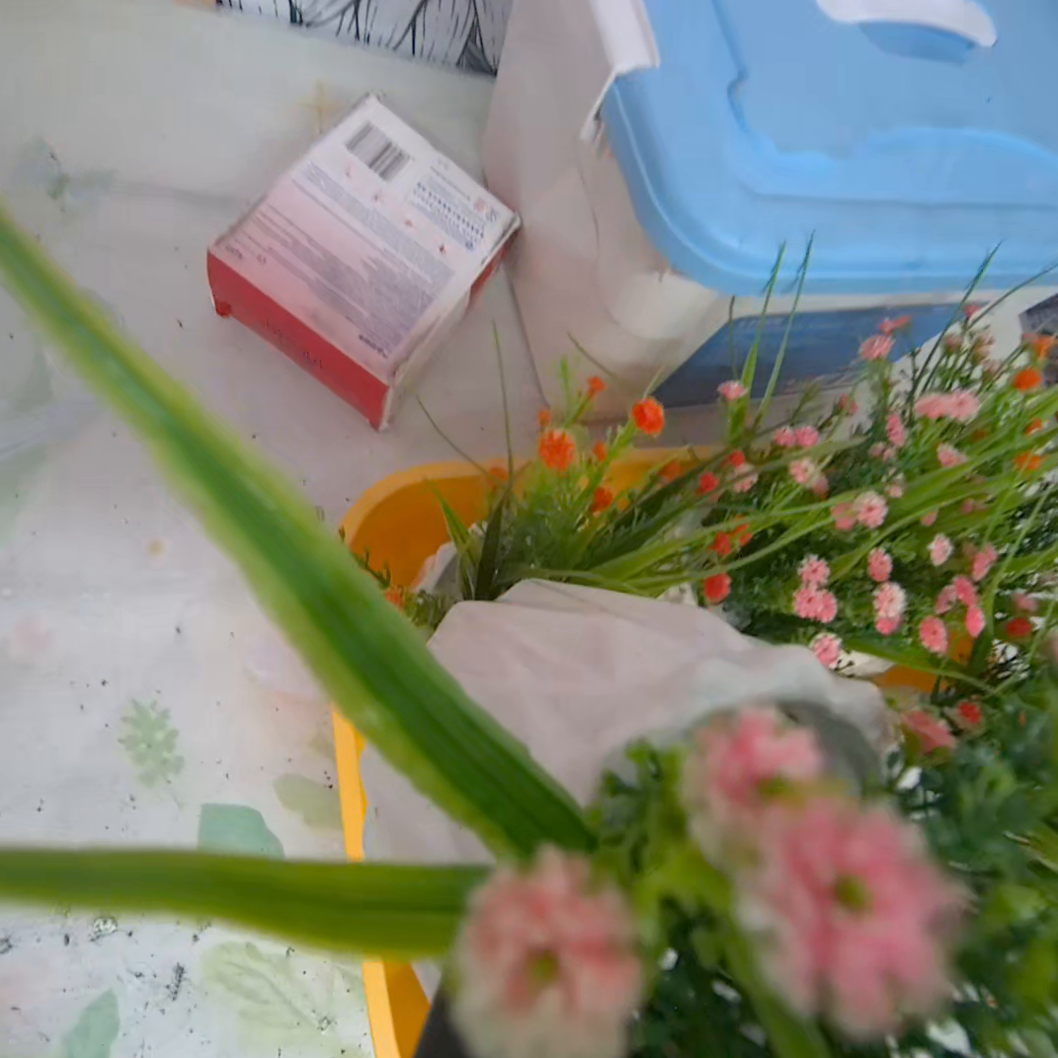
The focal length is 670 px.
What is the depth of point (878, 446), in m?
0.251
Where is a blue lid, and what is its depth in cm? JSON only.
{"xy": [904, 141], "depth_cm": 27.5}
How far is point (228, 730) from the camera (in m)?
0.302
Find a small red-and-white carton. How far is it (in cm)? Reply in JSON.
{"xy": [351, 269], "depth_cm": 33.2}
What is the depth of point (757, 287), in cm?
24.2
